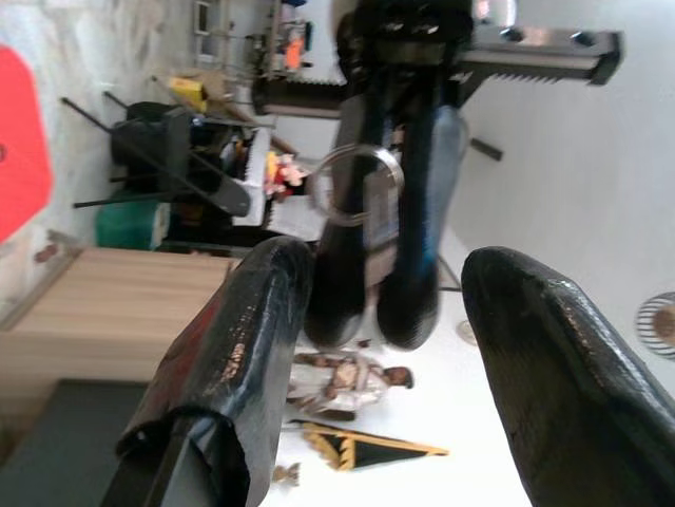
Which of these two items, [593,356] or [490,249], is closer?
[593,356]

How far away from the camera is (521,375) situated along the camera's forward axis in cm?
7.4

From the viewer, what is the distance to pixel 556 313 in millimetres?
68

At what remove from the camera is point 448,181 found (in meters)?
0.121

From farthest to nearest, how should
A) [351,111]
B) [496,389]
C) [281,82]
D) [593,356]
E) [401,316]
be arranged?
1. [281,82]
2. [351,111]
3. [401,316]
4. [496,389]
5. [593,356]

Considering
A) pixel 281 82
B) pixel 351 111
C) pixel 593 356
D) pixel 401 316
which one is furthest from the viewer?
pixel 281 82

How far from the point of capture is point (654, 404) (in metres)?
0.056

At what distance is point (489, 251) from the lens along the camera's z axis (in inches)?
3.67

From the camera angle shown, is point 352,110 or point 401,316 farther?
point 352,110

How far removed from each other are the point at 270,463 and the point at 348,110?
0.344 ft

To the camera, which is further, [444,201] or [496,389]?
[444,201]

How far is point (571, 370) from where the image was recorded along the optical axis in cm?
6.2

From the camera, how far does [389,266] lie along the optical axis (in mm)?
103

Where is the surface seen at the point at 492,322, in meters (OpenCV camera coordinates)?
(0.032, 0.015, 0.086)

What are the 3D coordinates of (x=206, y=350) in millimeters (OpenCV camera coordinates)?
(-19, 14, 60)

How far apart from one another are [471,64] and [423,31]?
0.072ft

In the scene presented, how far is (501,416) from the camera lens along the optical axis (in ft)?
0.263

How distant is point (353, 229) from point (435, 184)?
27 mm

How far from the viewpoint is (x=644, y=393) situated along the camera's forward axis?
0.186 ft

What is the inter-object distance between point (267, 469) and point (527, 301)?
5.2 cm

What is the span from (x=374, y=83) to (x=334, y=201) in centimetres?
5.2

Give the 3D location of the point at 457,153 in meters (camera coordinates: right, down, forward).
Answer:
(0.037, -0.029, 0.127)

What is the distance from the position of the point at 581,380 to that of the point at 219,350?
5.2 centimetres
